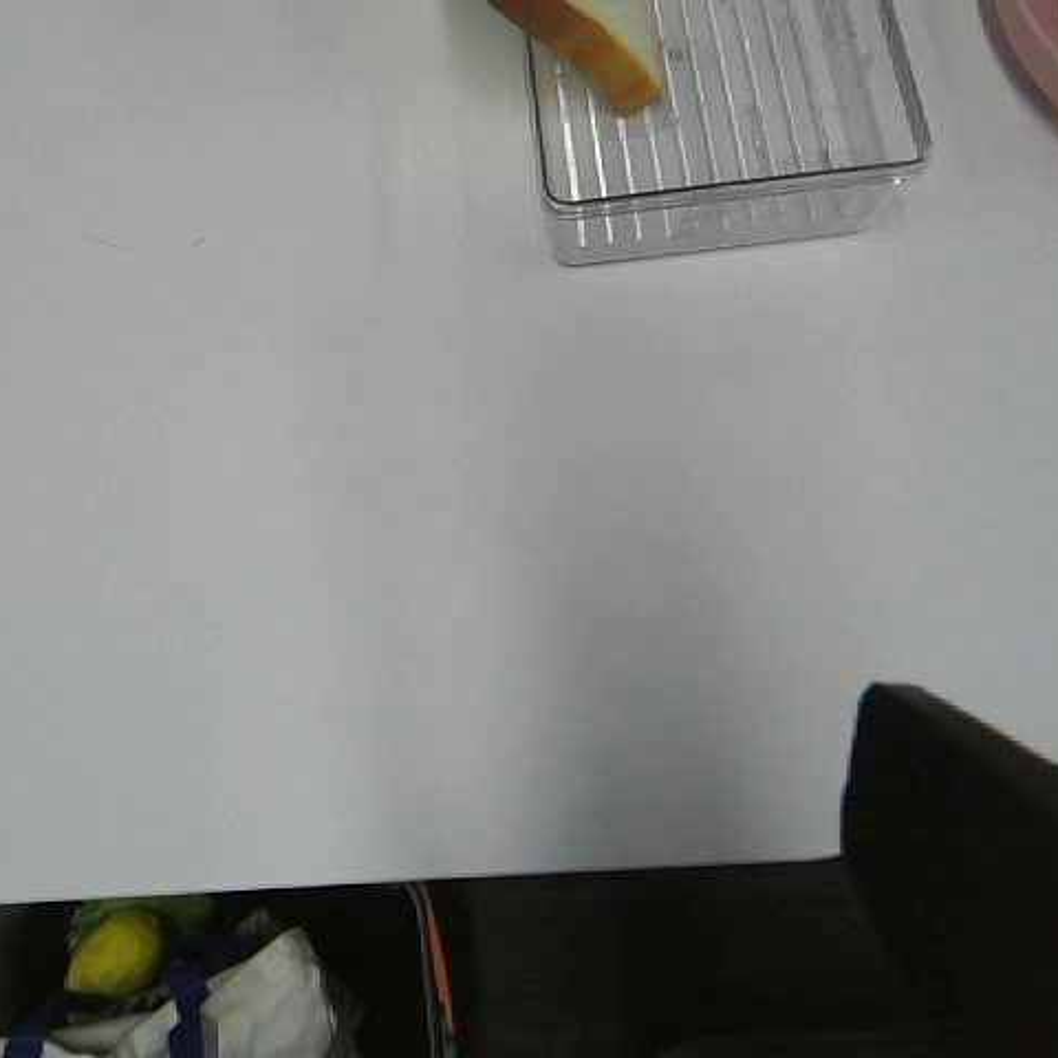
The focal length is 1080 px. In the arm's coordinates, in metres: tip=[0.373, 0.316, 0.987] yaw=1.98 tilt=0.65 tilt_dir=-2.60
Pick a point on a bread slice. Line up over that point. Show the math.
Bread slice: at (605, 38)
Going straight down, the gripper lands at: (469, 787)
Error right in the picture ≈ 0.052 m
Error up in the picture ≈ 0.266 m
Picture right, in the arm's axes = (cos(yaw), sin(yaw)) = (cos(1.98), sin(1.98)) = (-0.398, 0.917)
Picture up, in the arm's axes = (-sin(yaw), cos(yaw)) = (-0.917, -0.398)
Move = error right × picture right + error up × picture up = 0.052 × (-0.398, 0.917) + 0.266 × (-0.917, -0.398) = (-0.265, -0.058) m
Goal = tip + move = (0.373, 0.316) + (-0.265, -0.058) = (0.108, 0.258) m
Distance to move = √((-0.265)² + (-0.058)²) = 0.271 m
Already lined up (within 0.02 m)? 0.271 ≥ 0.02, so no
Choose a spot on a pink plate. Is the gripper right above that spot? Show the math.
Pink plate: at (1041, 34)
Going straight down, the gripper lands at: (469, 787)
Error right in the picture ≈ 0.212 m
Error up in the picture ≈ 0.269 m
Picture right, in the arm's axes = (cos(yaw), sin(yaw)) = (cos(1.98), sin(1.98)) = (-0.398, 0.917)
Picture up, in the arm's axes = (-sin(yaw), cos(yaw)) = (-0.917, -0.398)
Move = error right × picture right + error up × picture up = 0.212 × (-0.398, 0.917) + 0.269 × (-0.917, -0.398) = (-0.331, 0.087) m
Goal = tip + move = (0.373, 0.316) + (-0.331, 0.087) = (0.042, 0.403) m
Distance to move = √((-0.331)² + 0.087²) = 0.342 m
Lined up (within 0.02 m)? 0.342 ≥ 0.02, so no
